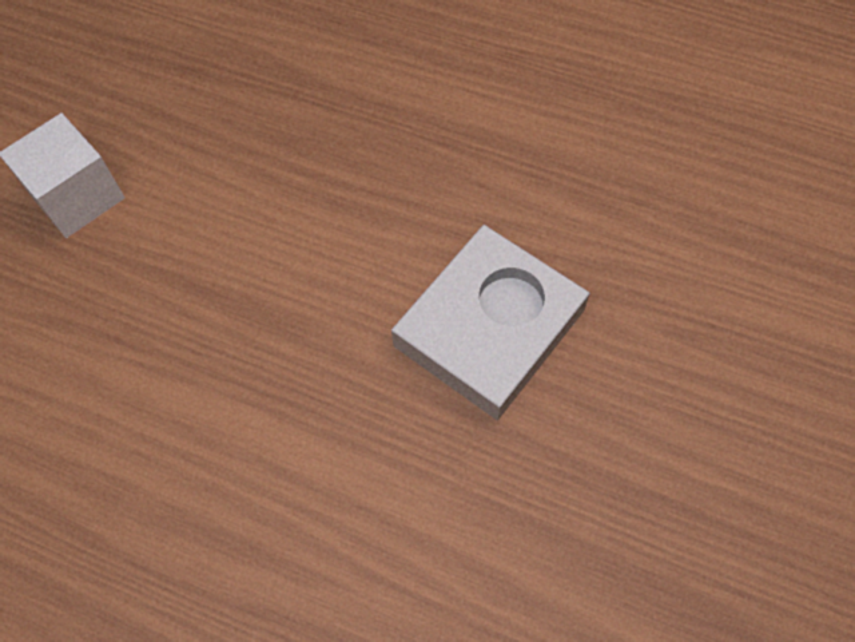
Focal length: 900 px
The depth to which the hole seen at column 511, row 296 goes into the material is 0.9 centimeters.
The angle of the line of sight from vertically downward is 26 degrees.
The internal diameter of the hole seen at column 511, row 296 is 2.7 centimeters.
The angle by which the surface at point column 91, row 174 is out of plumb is 0 degrees.
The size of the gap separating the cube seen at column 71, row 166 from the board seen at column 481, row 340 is 14.6 centimeters.
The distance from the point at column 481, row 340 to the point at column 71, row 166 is 18.9 centimeters.
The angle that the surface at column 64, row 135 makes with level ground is 0 degrees.
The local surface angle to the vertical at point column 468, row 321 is 90 degrees.
